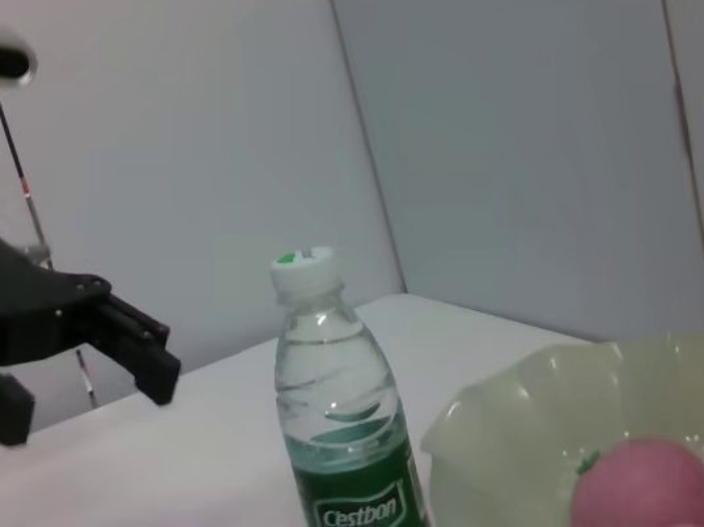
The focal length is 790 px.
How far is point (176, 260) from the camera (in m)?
0.811
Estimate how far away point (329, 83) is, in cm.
85.4
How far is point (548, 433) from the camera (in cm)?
46.3
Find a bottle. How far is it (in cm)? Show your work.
Location: (339, 403)
Edges: (278, 410), (393, 381)
Size in pixels = sqrt((393 - 278)^2 + (410 - 381)^2) = 119 px
Real size ≈ 5.6 cm
Distance from the camera = focal length * real size / size in pixels = 790 * 5.6 / 119 = 37.2 cm
